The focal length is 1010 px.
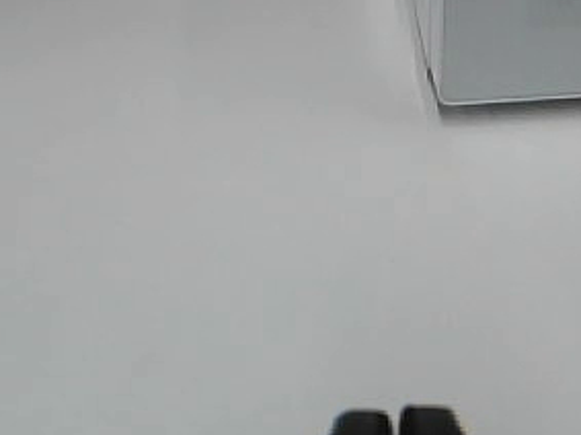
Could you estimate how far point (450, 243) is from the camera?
1.568 ft

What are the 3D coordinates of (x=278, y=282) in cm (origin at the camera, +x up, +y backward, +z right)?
(-3.0, -47.0, -0.6)

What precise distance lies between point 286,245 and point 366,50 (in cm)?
15.5

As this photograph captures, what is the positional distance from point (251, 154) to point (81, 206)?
8.8 cm

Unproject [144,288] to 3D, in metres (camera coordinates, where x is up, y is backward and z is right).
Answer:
(-0.032, -0.474, -0.066)

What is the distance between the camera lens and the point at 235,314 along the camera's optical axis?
459 millimetres

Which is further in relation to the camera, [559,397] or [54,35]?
[54,35]

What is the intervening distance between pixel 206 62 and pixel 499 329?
0.244m

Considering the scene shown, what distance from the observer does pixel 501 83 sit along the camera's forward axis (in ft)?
1.682

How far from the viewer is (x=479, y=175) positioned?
507 mm

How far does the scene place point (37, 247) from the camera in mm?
497

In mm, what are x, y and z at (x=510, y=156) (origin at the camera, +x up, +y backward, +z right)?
(31, -515, 113)

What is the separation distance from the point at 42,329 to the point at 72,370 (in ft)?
0.095

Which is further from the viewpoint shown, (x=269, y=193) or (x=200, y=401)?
(x=269, y=193)

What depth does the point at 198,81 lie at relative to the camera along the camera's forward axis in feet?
1.886

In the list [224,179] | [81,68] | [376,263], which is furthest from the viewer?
[81,68]

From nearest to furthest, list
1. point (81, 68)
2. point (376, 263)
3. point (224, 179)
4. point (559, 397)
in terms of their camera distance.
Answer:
point (559, 397)
point (376, 263)
point (224, 179)
point (81, 68)

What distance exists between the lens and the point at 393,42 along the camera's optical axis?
58.7 cm

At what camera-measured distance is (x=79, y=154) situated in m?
0.541

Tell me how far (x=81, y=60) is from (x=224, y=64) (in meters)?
0.083

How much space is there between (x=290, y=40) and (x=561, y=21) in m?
0.172

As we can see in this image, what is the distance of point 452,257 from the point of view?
0.472 meters

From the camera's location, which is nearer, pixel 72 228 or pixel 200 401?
pixel 200 401
